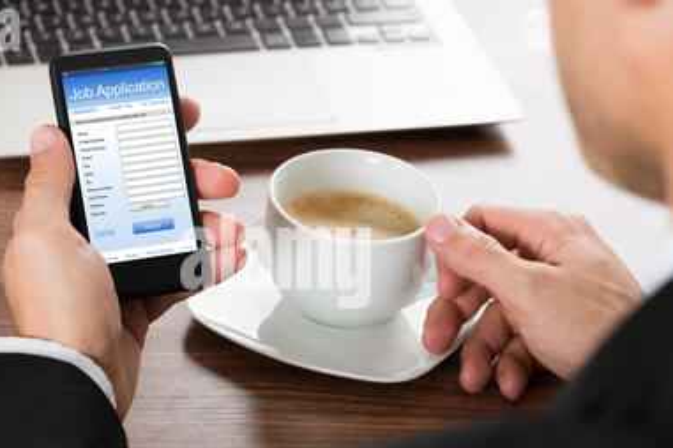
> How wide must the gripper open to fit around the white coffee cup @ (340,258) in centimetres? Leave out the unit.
9
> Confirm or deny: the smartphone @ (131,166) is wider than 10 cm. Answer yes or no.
No.
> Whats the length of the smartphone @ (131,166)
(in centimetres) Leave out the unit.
13
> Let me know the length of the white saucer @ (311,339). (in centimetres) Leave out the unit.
14
